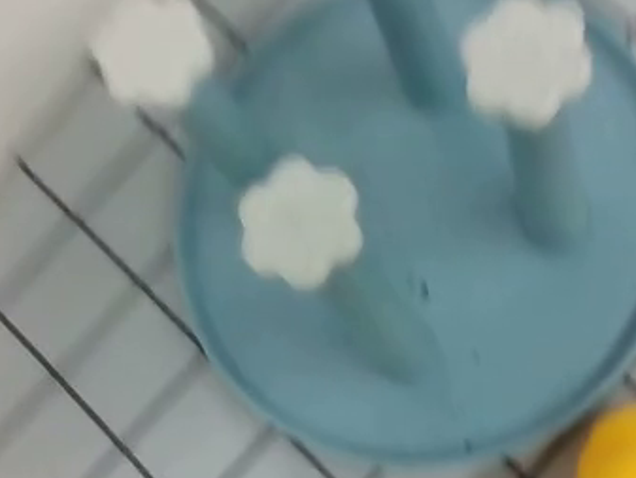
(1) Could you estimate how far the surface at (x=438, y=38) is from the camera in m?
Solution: roughly 0.416 meters
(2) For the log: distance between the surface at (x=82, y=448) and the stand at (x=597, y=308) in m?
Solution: roughly 0.202 meters
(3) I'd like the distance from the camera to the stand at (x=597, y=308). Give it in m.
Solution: roughly 0.399 meters
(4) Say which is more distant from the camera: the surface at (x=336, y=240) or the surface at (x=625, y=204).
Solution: the surface at (x=625, y=204)
